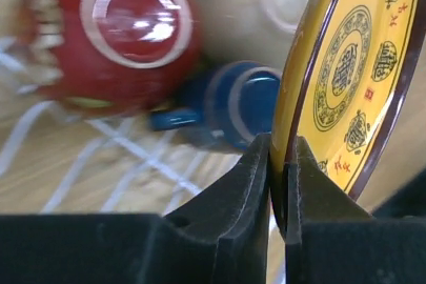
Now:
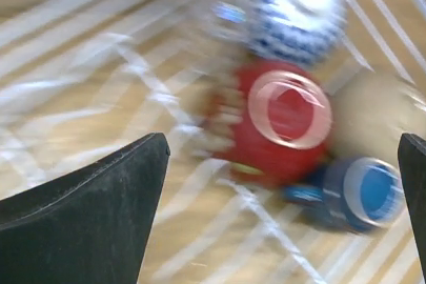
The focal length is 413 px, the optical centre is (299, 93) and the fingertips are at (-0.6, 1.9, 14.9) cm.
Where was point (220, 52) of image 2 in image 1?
out of view
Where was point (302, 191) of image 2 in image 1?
[174, 116]
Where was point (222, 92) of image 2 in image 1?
[33, 3]
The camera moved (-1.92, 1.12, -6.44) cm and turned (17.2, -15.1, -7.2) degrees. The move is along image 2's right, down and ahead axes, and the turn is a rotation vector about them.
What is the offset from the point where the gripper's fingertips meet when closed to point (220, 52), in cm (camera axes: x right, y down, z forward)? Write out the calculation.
In image 1: out of view, so can't triangulate
Depth ~ 33.1 cm
Right of the camera = (x - centre x) * depth / focal length = (220 - 299) * 33.1 / 413 = -6.3 cm
Down from the camera = (y - centre y) * depth / focal length = (52 - 93) * 33.1 / 413 = -3.3 cm
Offset = (right, down, depth) - fingertips = (-6.3, -3.3, 33.1) - (-0.6, 1.9, 14.9) = (-5.7, -5.2, 18.2) cm
Is that point where the fingertips would close? no
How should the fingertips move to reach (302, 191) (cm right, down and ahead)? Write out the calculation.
In image 1: (174, 116)
Lens distortion: small
Without the rotation = (174, 116) rotated by (-17.2, 15.1, 7.2) degrees = (273, 233)
Shift in y = 233 - 191 = 42 px
Pixels from centre = 233 - 93 = 140 px
Depth = (focal length * move down - pixels from centre * move ahead) / shift = (413 * 1.12 - 140 * (-6.44)) / 42 = (462.56 - (-901.6)) / 42 = 1364.16 / 42 = 32.5 cm
Right of the camera = (x - centre x) * depth / focal length = (302 - 299) * 32.5 / 413 = 0.2 cm
Down from the camera = (y - centre y) * depth / focal length = (191 - 93) * 32.5 / 413 = 7.7 cm
Offset = (right, down, depth) - fingertips = (0.2, 7.7, 32.5) - (-0.6, 1.9, 14.9) = (0.8, 5.8, 17.6) cm
Is that point where the fingertips would close? no
